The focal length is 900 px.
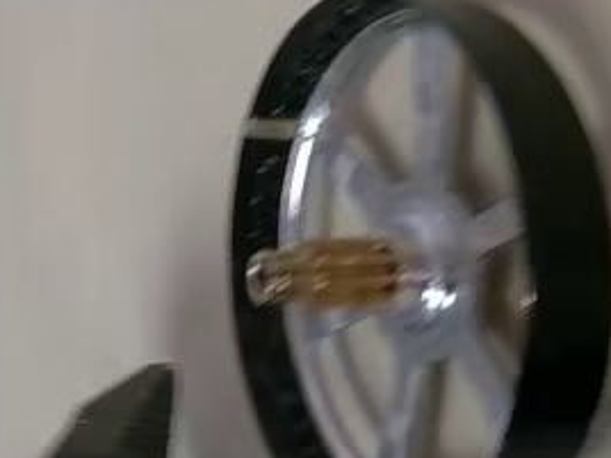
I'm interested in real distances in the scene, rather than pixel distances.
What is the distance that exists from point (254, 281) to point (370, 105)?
3.5 centimetres

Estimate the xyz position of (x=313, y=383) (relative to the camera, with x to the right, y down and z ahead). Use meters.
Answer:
(0.001, 0.028, 0.158)

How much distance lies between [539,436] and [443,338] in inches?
1.03

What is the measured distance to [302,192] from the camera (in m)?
0.162

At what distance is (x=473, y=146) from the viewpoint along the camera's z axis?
0.124 meters

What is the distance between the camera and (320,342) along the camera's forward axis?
0.160 m

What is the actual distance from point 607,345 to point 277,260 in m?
0.051

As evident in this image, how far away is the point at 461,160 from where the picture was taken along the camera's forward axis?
126mm

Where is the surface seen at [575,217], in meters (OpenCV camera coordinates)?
(0.031, -0.001, 0.103)

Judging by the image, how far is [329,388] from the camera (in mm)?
156

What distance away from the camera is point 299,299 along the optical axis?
134 millimetres

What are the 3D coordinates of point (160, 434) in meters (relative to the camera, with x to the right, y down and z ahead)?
(-0.015, 0.022, 0.094)

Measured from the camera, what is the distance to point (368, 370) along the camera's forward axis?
14.9 cm

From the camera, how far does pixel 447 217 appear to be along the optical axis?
126 millimetres

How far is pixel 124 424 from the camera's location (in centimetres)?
8.7

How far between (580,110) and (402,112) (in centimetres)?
3.5

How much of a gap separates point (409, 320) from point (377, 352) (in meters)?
0.015
